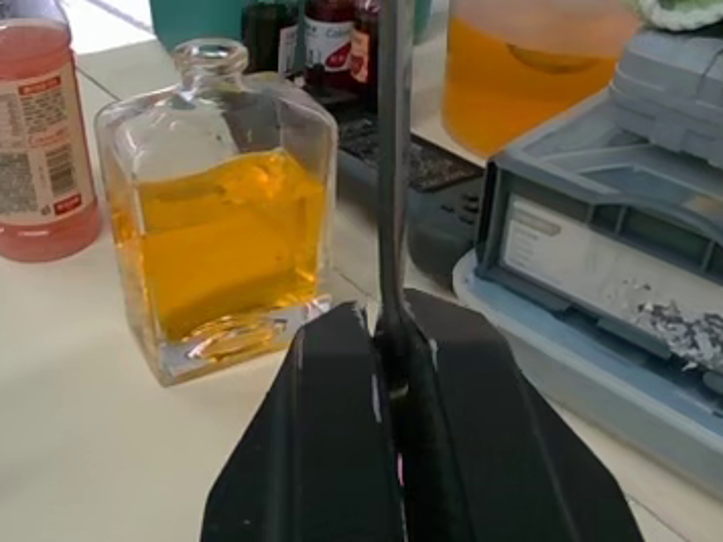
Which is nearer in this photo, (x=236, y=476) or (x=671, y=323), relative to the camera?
(x=236, y=476)

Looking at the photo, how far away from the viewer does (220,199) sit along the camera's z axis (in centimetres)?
32.1

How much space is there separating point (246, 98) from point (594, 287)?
0.16 metres

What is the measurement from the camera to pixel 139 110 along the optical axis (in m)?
0.32

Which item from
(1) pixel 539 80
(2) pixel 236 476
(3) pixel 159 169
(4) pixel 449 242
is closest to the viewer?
(2) pixel 236 476

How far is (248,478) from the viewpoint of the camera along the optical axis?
0.222 ft

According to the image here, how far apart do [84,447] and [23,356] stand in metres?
0.07

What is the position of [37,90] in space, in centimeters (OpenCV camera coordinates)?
(-15.5, -8.6, 37.0)

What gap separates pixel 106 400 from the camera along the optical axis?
1.124ft

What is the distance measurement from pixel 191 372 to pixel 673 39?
0.820 feet

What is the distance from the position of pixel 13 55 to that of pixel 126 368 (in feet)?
0.51

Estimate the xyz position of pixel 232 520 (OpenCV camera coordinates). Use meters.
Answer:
(-0.011, 0.020, 0.065)

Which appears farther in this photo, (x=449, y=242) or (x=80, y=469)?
(x=449, y=242)

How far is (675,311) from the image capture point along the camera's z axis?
321 mm

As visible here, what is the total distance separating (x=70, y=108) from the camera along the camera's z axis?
1.278ft

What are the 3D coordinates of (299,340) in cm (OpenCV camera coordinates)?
(-0.6, 0.7, 8.1)

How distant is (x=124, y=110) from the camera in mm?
315

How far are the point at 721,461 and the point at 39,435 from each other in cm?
26.8

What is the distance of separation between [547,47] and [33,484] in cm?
37.0

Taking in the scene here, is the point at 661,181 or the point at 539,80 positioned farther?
the point at 539,80

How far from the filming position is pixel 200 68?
12.42 inches

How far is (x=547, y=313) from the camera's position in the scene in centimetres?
35.8

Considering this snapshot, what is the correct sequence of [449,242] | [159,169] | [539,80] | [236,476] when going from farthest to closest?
[539,80] > [449,242] > [159,169] > [236,476]
